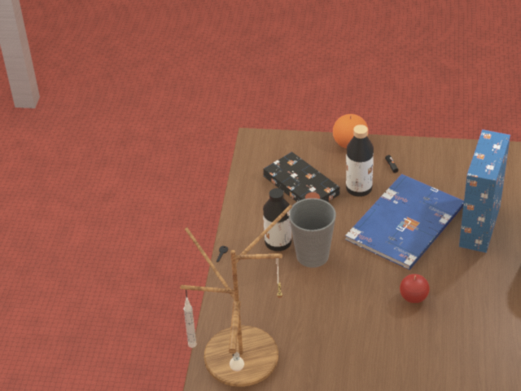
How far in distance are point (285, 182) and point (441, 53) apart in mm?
1763

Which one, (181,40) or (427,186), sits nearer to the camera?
(427,186)

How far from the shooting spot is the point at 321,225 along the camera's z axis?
89.54 inches

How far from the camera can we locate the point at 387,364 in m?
2.279

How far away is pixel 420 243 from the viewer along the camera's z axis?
98.28 inches

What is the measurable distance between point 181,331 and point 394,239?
3.276 ft

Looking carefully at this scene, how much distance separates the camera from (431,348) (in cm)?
230.4

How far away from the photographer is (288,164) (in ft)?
8.785

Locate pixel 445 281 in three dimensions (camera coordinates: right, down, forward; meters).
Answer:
(0.385, 0.179, 2.431)

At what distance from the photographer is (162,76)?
13.729ft

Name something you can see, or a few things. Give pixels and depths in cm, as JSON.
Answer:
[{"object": "book", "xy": [404, 221], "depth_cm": 254.5}, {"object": "bottle", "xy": [282, 229], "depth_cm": 246.9}]

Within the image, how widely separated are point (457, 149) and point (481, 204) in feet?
1.167

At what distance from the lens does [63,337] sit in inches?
130.51

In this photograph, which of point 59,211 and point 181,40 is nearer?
point 59,211

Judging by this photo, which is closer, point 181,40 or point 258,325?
point 258,325

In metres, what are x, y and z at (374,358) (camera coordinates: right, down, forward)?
(0.223, 0.320, 2.290)

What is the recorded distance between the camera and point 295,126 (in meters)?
3.951

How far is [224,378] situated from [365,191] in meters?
0.598
